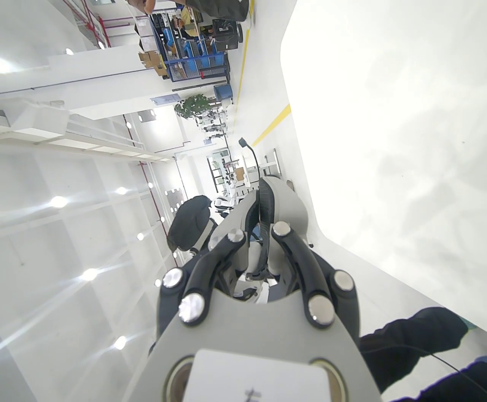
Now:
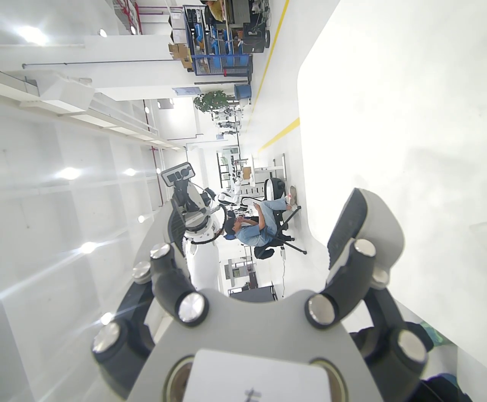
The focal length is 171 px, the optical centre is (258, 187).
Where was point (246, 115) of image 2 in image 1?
[230, 116]
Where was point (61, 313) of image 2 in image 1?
[72, 346]
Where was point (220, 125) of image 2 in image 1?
[205, 129]
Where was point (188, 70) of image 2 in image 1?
[164, 77]
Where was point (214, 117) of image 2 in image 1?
[198, 123]
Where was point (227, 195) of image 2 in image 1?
[223, 199]
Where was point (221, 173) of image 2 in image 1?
[215, 177]
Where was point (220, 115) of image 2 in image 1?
[205, 119]
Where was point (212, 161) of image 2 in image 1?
[203, 167]
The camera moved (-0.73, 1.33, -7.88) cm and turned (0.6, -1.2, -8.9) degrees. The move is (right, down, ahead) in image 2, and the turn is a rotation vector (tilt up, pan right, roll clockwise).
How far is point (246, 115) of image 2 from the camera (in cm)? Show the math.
Match in image 1: (230, 116)
Lens distortion: small
With the camera's turn undone = (230, 116) rotated by (-0.6, 1.2, 8.9) degrees = (245, 115)
Disparity in x = 245 - 246 = -1 px, too small to triangulate
Depth by eye ≈ 594.2 cm
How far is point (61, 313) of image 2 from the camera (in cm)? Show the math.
Match in image 1: (72, 346)
Lens distortion: small
With the camera's turn undone = (72, 346) rotated by (-0.6, 1.2, 8.9) degrees = (56, 315)
Disparity in x = 56 - 61 = -5 px, too small to triangulate
Depth by eye ≈ 309.6 cm
